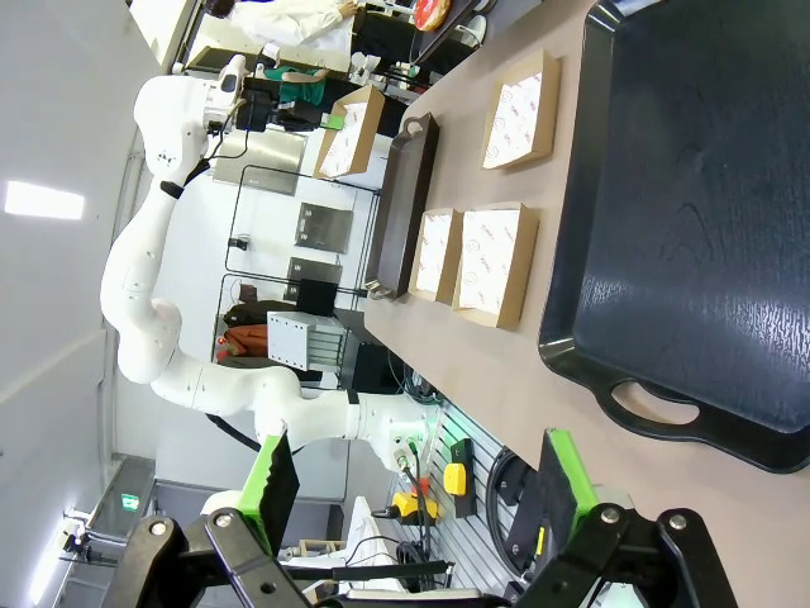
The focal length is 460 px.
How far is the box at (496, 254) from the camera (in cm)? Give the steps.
Real size ≈ 14.9 cm
Edges: (487, 326), (503, 204)
Size in pixels = √((503 - 487)² + (326 - 204)²) = 123 px
Distance = focal length × real size / size in pixels = 460 × 14.9 / 123 = 55.7 cm
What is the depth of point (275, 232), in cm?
423.7
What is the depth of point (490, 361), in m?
0.56
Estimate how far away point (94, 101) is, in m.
2.40
